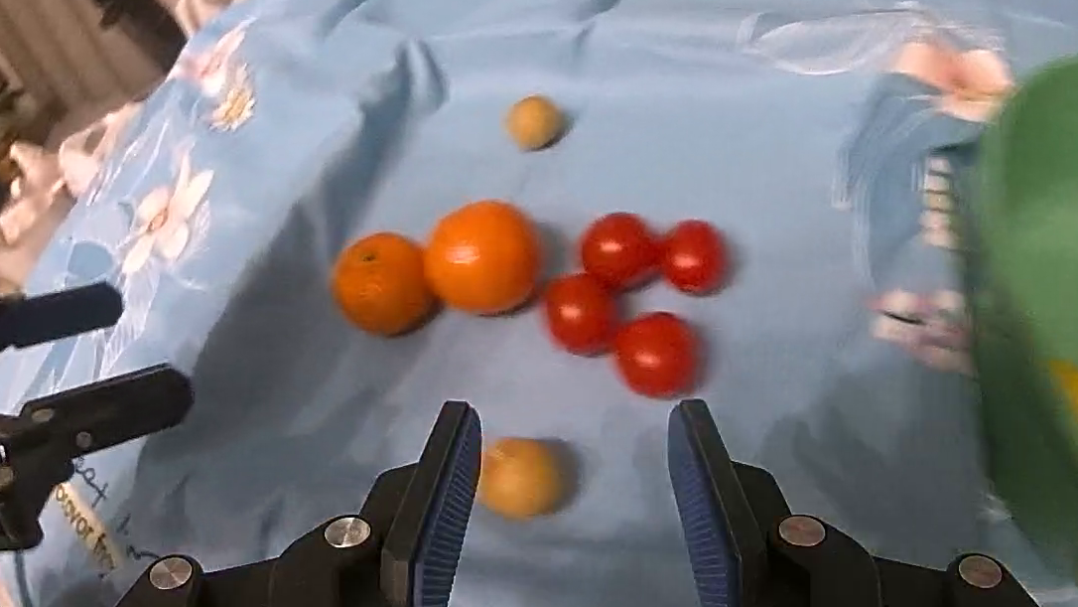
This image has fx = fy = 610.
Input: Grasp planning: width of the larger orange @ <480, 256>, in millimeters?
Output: 45
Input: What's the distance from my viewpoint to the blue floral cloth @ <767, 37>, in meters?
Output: 0.285
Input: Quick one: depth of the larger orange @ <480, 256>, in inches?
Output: 8.8
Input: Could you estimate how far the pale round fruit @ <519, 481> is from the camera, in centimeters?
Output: 17.6
